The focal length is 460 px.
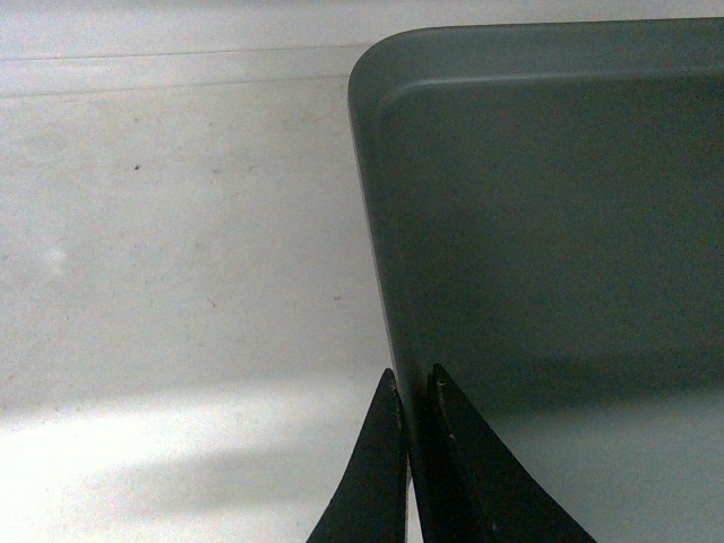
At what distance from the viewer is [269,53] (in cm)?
29.2

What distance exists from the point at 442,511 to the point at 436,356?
0.116 feet

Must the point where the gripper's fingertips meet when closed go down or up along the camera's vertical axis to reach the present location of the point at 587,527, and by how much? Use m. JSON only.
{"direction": "down", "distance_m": 0.028}

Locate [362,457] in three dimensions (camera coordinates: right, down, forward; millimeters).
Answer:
(-1, 28, 72)

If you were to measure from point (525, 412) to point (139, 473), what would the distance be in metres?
0.142

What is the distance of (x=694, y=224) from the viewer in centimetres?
13.4

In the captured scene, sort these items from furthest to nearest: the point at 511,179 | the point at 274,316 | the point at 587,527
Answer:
the point at 274,316 → the point at 511,179 → the point at 587,527

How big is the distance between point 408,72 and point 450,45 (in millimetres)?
16

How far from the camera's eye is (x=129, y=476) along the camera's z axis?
0.543ft

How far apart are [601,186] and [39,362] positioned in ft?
0.756

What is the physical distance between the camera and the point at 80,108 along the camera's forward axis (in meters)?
0.285

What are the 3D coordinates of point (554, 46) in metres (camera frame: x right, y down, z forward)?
(0.065, -0.082, 0.159)

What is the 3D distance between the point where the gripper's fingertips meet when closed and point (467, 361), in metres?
0.017

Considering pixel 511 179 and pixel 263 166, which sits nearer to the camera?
pixel 511 179

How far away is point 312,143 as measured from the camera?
0.271 meters

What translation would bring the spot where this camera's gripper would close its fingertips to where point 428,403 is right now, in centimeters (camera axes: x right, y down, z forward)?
(0.3, 0.2, -0.9)

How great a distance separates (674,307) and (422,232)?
0.229 ft

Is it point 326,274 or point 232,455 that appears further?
point 326,274

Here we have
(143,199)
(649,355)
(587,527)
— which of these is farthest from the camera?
(143,199)

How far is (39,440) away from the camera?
6.94 inches

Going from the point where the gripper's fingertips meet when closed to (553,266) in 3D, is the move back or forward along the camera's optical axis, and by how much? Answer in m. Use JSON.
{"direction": "forward", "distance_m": 0.025}

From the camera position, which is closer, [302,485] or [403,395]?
[403,395]

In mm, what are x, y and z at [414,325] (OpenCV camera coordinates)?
(11, 12, 114)

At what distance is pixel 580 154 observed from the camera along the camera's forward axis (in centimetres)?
14.9

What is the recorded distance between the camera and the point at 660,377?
0.109 meters

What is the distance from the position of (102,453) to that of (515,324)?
15.9cm

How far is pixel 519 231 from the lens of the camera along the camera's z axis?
131mm
